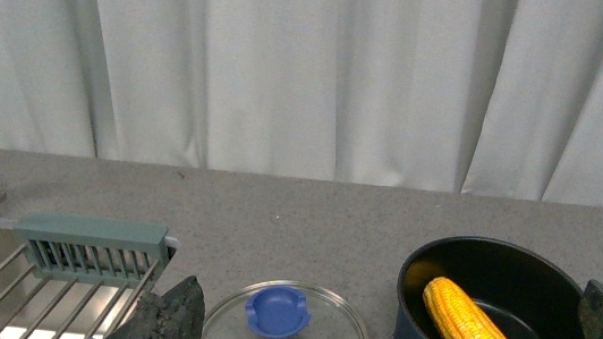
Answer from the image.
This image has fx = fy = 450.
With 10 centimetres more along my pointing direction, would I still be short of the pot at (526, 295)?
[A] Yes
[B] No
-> A
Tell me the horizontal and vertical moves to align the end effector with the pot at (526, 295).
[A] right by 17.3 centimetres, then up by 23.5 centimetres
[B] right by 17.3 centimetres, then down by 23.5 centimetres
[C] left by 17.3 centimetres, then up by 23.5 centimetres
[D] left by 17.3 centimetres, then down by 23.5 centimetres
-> B
